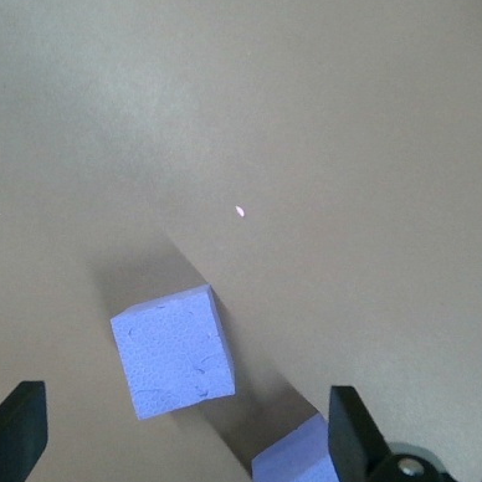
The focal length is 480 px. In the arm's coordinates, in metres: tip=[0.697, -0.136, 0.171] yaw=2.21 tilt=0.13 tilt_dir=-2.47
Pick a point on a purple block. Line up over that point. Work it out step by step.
Purple block: at (169, 337)
Spot straight below the gripper: (202, 345)
Gap right in the image ≈ -0.019 m
Gap up in the image ≈ 0.005 m
Image right, in the arm's axes = (cos(yaw), sin(yaw)) = (cos(2.21), sin(2.21)) = (-0.597, 0.803)
Image up, in the arm's axes = (-sin(yaw), cos(yaw)) = (-0.803, -0.597)
Move = gap right × image right + gap up × image up = -0.019 × (-0.597, 0.803) + 0.005 × (-0.803, -0.597) = (0.007, -0.018) m
Goal = tip + move = (0.697, -0.136) + (0.007, -0.018) = (0.704, -0.154) m
Length of the move = √(0.007² + (-0.018)²) = 0.019 m
Lined up to begin with (within 0.02 m)? 0.019 < 0.02, so yes
